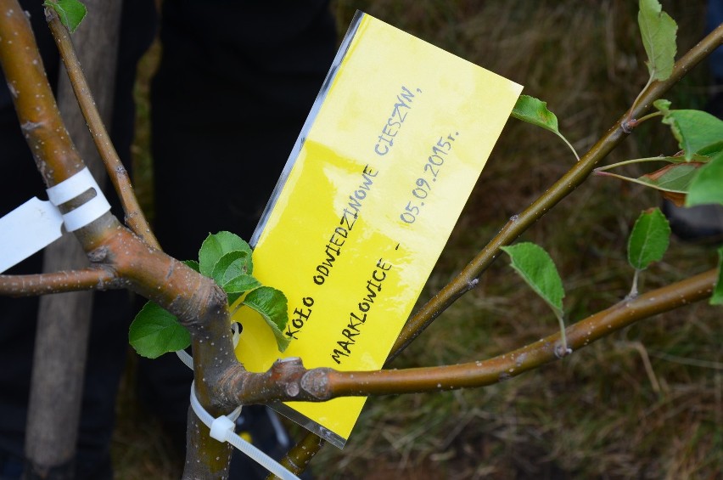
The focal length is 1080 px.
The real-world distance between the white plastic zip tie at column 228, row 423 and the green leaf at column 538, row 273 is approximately 18.1 cm.
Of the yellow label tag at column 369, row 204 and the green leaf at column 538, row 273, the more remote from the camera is the yellow label tag.
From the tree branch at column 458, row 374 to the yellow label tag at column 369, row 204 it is 13.9 cm.
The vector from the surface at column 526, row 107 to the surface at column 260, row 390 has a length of 20.4 cm.
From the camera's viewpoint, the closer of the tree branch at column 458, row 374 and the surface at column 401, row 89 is the tree branch at column 458, row 374.
